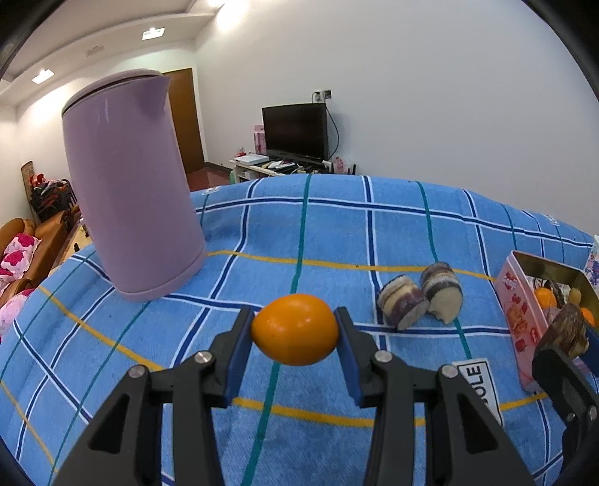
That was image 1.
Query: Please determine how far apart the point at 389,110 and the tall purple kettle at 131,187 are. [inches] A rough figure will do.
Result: 58
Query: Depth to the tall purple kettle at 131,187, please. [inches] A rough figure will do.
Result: 6
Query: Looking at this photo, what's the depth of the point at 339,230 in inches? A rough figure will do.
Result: 10
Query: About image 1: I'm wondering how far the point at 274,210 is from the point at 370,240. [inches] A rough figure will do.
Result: 5
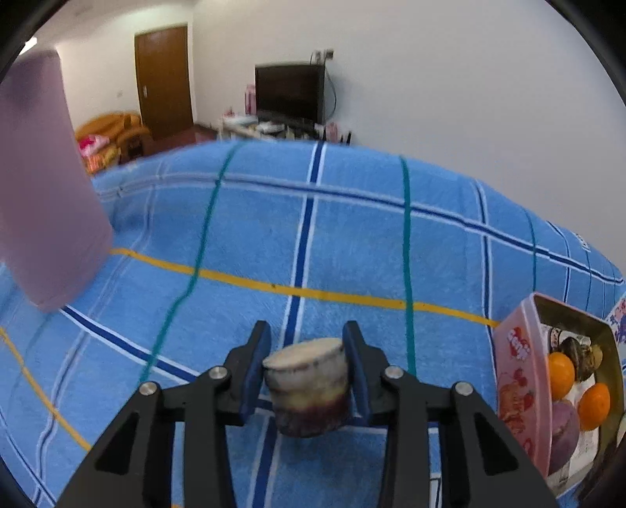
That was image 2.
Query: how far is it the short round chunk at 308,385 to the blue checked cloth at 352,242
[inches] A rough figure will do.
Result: 4
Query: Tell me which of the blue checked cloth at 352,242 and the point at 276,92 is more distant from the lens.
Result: point at 276,92
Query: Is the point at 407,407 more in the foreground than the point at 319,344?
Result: Yes
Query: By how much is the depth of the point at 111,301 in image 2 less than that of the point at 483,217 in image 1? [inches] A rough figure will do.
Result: 4
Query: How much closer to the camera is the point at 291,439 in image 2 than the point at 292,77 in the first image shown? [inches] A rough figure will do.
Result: 57
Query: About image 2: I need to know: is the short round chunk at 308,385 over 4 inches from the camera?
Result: No
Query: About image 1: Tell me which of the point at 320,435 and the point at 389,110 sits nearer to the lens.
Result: point at 320,435
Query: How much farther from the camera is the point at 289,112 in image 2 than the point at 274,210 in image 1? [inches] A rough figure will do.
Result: 47
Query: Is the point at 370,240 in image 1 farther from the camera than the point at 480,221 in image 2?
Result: Yes
